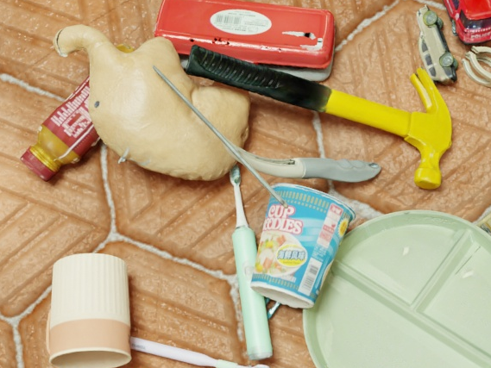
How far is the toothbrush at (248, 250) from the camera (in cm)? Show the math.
Edges: (235, 165), (261, 359)
Actual size across the line of sight ≈ 21.6 cm
Size in the image = √((261 − 235)² + (359 − 165)²) = 196 px
Focal length ≈ 790 px
Depth = focal length × actual size ÷ size in the image = 790 × 21.6 ÷ 196 = 87.1 cm
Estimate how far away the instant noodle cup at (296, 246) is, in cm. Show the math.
Edges: (317, 190), (279, 302)
Actual size across the line of sight ≈ 12.5 cm
Size in the image = √((317 − 279)² + (302 − 190)²) = 118 px
Depth = focal length × actual size ÷ size in the image = 790 × 12.5 ÷ 118 = 83.7 cm
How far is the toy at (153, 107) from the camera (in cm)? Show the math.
Edges: (54, 35), (235, 163)
Actual size across the line of sight ≈ 23.5 cm
Size in the image = √((235 − 54)² + (163 − 35)²) = 222 px
Depth = focal length × actual size ÷ size in the image = 790 × 23.5 ÷ 222 = 83.6 cm
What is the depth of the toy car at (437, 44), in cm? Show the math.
Edges: (420, 8), (448, 83)
Actual size across the line of sight ≈ 9.1 cm
Size in the image = √((448 − 420)² + (83 − 8)²) = 80 px
Depth = focal length × actual size ÷ size in the image = 790 × 9.1 ÷ 80 = 89.9 cm
